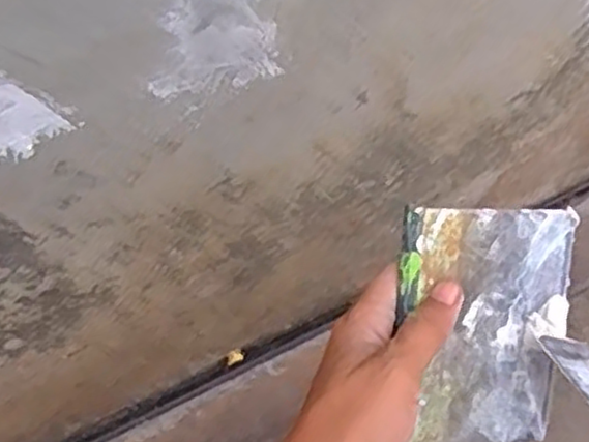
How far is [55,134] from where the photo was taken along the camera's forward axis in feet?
0.90

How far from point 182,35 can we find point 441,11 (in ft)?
0.42

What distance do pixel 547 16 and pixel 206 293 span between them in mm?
259

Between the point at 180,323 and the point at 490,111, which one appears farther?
the point at 180,323

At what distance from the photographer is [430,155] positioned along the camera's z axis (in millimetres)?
466

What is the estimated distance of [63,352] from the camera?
448 mm

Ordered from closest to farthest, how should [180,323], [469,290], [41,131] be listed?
1. [41,131]
2. [469,290]
3. [180,323]

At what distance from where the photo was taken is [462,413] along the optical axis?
14.01 inches

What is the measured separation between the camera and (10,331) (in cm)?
39.0

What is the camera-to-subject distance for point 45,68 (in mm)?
243

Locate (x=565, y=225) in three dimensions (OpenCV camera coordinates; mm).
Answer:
(129, 2, 353)

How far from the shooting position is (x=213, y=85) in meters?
0.29

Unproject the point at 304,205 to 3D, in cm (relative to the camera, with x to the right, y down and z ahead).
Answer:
(0.6, -0.9, 43.7)

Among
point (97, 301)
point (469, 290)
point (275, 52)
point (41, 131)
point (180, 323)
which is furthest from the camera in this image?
point (180, 323)

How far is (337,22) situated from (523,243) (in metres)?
0.14

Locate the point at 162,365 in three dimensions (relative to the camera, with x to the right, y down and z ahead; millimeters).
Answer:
(-100, 109, 562)

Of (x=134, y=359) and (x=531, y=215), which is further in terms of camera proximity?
(x=134, y=359)

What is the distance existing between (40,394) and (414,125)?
296mm

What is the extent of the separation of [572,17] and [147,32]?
0.815ft

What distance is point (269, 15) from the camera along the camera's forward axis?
0.27 m

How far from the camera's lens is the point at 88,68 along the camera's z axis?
253 mm

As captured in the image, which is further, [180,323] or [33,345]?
[180,323]

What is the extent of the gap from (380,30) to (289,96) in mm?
48
